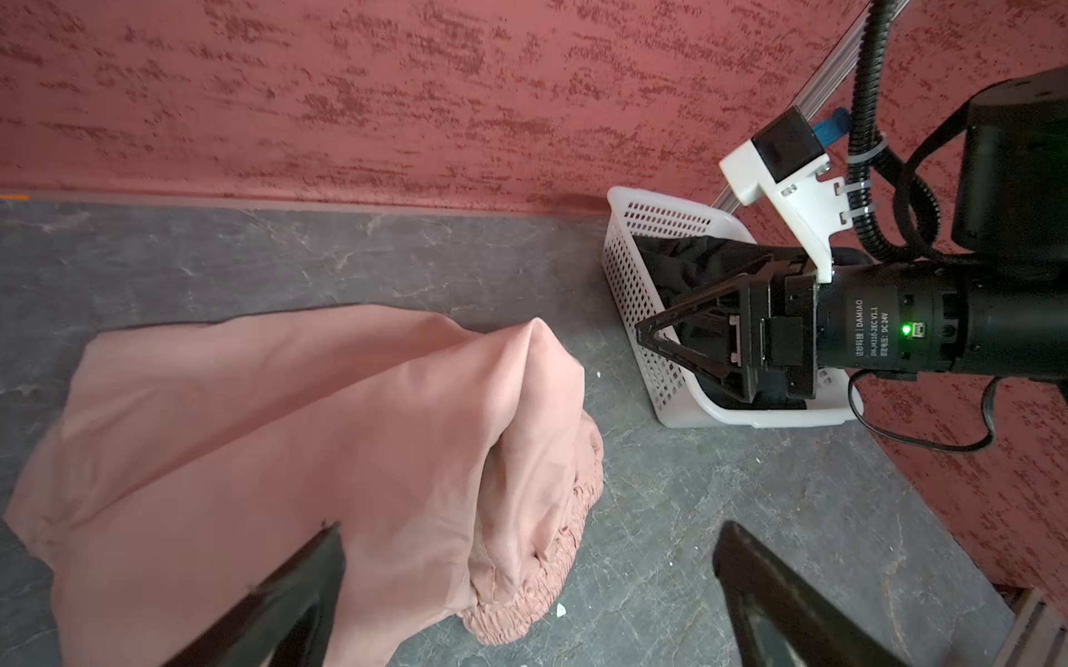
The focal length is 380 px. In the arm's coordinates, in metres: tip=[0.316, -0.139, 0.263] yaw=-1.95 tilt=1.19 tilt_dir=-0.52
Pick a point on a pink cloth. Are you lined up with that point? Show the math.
Pink cloth: at (239, 432)
Going straight down, the gripper lands at: (444, 606)
Gap right in the image ≈ -0.158 m
Gap up in the image ≈ 0.115 m
Image right, in the arm's axes = (cos(yaw), sin(yaw)) = (cos(-1.95), sin(-1.95)) = (-0.370, -0.929)
Image up, in the arm's axes = (-sin(yaw), cos(yaw)) = (0.929, -0.370)
Move = gap right · image right + gap up · image up = -0.158 · (-0.370, -0.929) + 0.115 · (0.929, -0.370) = (0.165, 0.104) m
Goal = tip + move = (0.316, -0.139) + (0.165, 0.104) = (0.481, -0.035) m
Length of the move = √(0.165² + 0.104²) = 0.195 m
Lined up (within 0.02 m)? 0.195 ≥ 0.02, so no
